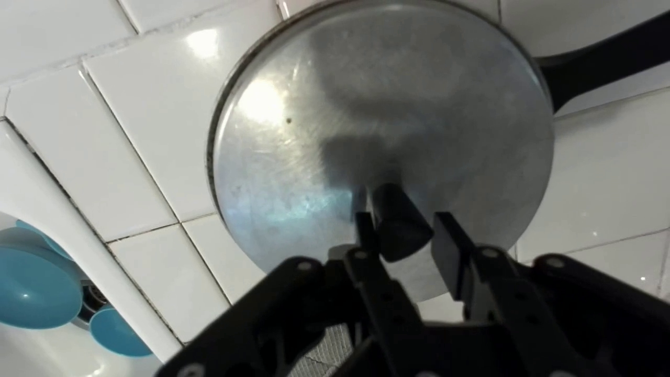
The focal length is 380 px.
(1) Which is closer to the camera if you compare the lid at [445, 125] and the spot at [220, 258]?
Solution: lid at [445, 125]
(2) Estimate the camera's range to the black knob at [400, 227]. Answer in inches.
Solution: 5.7
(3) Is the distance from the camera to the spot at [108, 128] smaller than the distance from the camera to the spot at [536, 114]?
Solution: no
